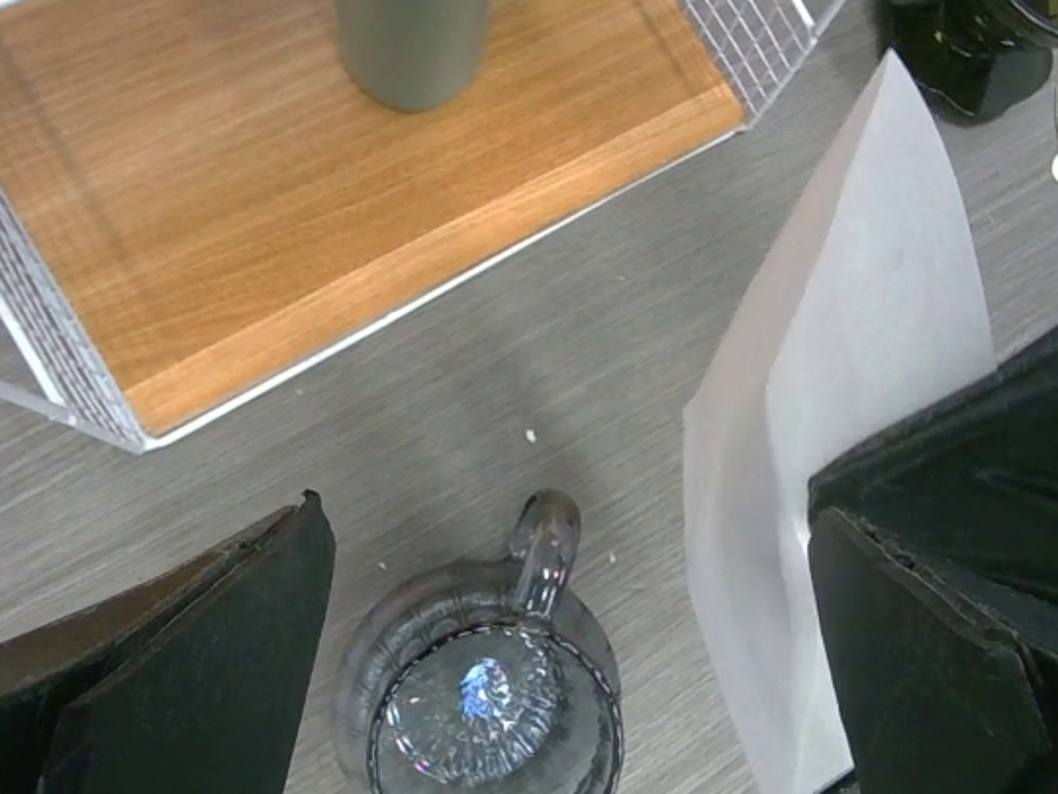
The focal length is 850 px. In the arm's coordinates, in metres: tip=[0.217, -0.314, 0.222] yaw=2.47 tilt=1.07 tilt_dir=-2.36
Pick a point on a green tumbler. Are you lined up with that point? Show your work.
Green tumbler: at (412, 0)
Where the gripper would land if lowered vertically: (481, 562)
Offset right in the picture ~ -0.034 m
Offset up in the picture ~ 0.185 m
Picture right, in the arm's axes = (cos(yaw), sin(yaw)) = (cos(2.47), sin(2.47)) = (-0.783, 0.622)
Picture up, in the arm's axes = (-sin(yaw), cos(yaw)) = (-0.622, -0.783)
Move = offset right * picture right + offset up * picture up = -0.034 * (-0.783, 0.622) + 0.185 * (-0.622, -0.783) = (-0.088, -0.166) m
Goal = tip + move = (0.217, -0.314) + (-0.088, -0.166) = (0.129, -0.480) m
Distance to move = sqrt((-0.088)**2 + (-0.166)**2) = 0.188 m
Lined up (within 0.02 m)? 0.188 >= 0.02, so no
